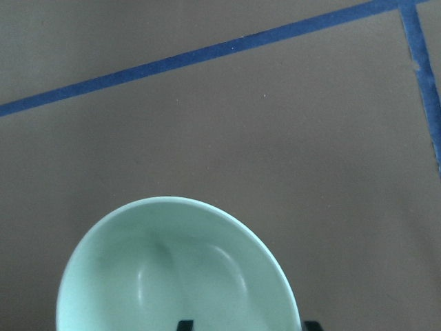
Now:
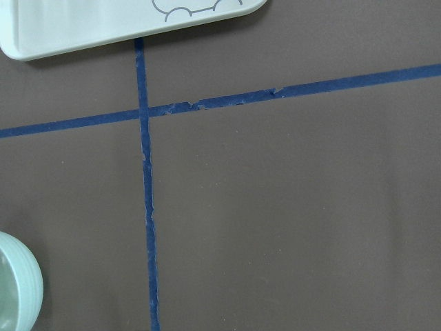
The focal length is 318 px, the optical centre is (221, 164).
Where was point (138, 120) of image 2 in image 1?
[396, 11]
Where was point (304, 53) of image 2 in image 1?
out of view
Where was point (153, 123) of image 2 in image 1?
[425, 12]
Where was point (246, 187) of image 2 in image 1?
out of view
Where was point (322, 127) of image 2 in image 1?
out of view
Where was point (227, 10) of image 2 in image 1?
out of view
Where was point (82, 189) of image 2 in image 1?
[307, 131]
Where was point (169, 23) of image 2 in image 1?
out of view
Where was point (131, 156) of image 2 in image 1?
[394, 68]
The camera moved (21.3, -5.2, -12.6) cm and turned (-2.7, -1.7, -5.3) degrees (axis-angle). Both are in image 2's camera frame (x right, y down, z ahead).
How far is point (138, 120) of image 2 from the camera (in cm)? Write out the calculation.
In image 1: (396, 11)
Lens distortion: small
Without the rotation = (396, 11) rotated by (2.7, 1.7, 5.3) degrees = (428, 7)
Disparity in x = 428 - 138 = 290 px
Pixels from centre = 428 - 221 = 207 px
Depth = (focal length * move right - pixels from centre * move ahead) / disparity = (318 * 21.3 - 207 * (-12.6)) / 290 = (6773.4 - (-2608.2)) / 290 = 9381.6 / 290 = 32.4 cm
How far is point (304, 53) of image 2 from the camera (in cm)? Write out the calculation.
In image 1: out of view, so can't triangulate
Estimated depth ≈ 28.6 cm
